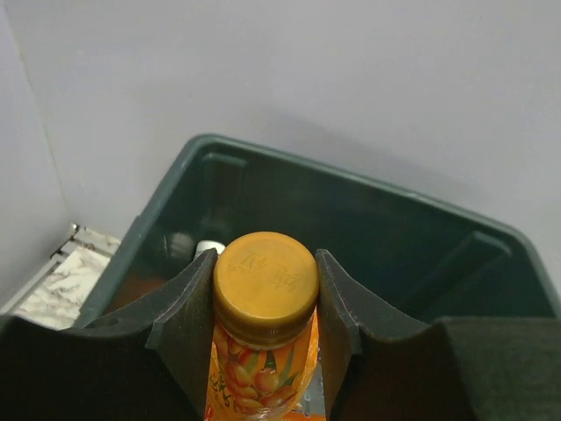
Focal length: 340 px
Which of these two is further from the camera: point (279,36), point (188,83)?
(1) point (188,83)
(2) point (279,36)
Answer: 1
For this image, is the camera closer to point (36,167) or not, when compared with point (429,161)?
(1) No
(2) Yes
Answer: 1
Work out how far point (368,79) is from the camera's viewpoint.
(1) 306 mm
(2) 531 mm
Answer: 1
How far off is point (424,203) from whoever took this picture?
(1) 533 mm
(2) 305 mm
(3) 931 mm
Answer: 2
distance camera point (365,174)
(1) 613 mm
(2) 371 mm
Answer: 2
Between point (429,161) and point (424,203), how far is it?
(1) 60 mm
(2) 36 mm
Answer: 1
